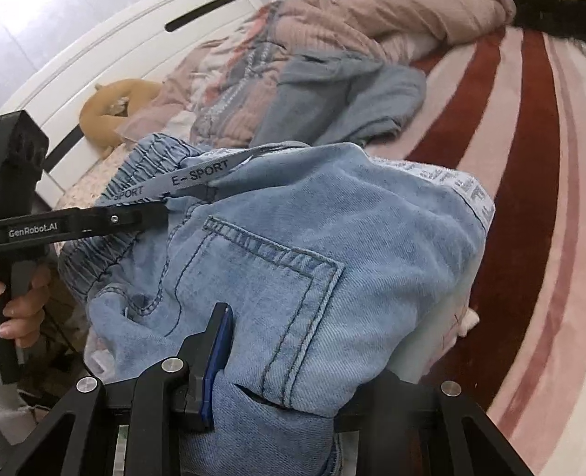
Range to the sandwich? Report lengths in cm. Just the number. sandwich not visible
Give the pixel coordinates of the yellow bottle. not in view
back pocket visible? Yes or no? yes
